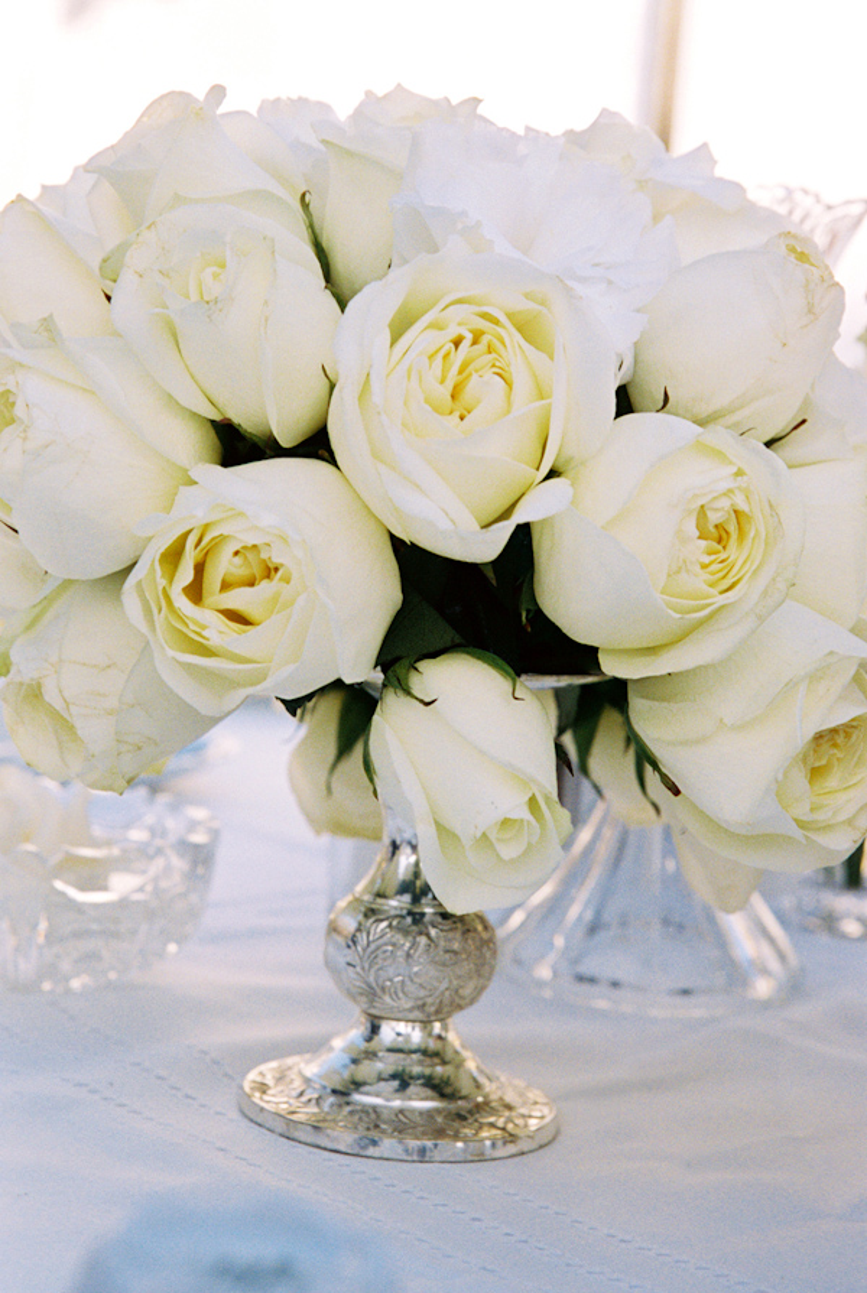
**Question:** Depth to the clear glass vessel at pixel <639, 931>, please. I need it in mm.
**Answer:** 823 mm

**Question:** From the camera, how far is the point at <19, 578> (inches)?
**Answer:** 23.4 in

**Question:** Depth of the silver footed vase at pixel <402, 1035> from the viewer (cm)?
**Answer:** 63.7 cm

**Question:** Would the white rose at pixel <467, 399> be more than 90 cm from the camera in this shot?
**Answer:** no

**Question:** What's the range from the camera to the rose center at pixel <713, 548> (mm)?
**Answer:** 555 mm

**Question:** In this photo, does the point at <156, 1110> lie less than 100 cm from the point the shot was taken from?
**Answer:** yes

